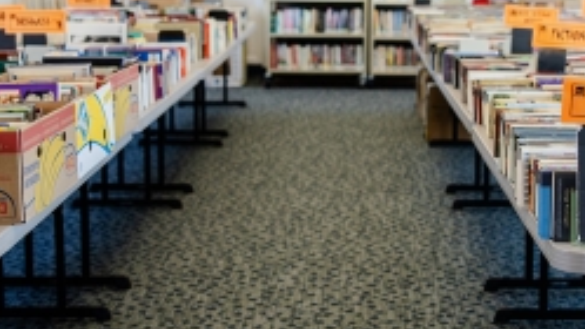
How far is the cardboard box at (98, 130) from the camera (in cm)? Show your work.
Endpoints: (110, 84), (79, 178)
Physical size ≈ 39.1 cm
Size in the image = √((110 - 79)² + (178 - 84)²) = 99 px
Focal length ≈ 1060 px
Distance = focal length · physical size / size in the image = 1060 · 39.1 / 99 = 418.6 cm
